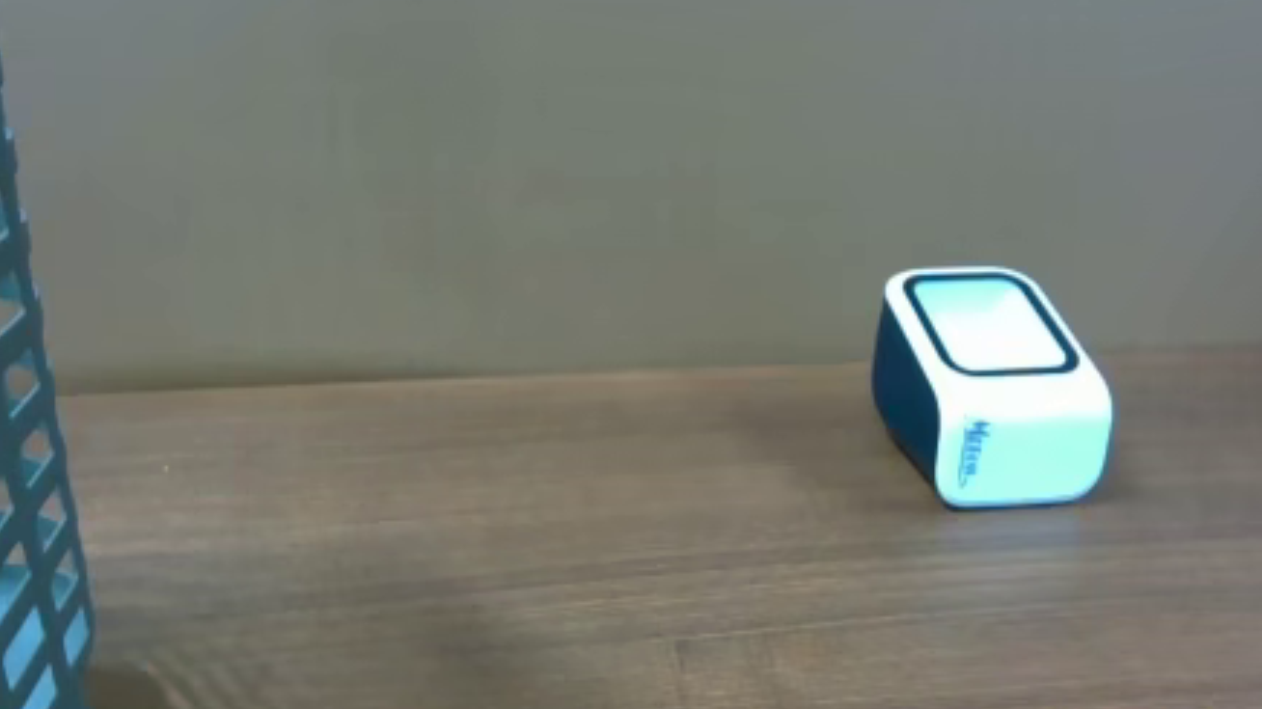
breadth of the small white box	12.0 cm.
camera range to the small white box	45.0 cm.
